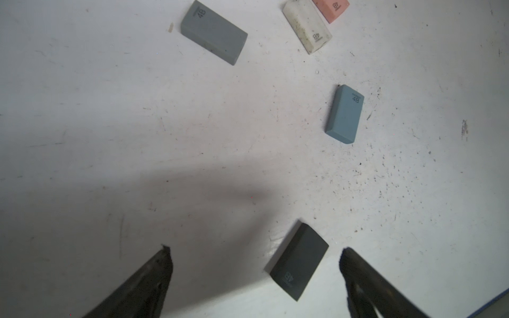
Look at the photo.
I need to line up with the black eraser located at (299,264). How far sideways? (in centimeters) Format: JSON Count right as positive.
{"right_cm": 3.3}
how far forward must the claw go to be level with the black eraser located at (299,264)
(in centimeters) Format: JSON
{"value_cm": 2.0}
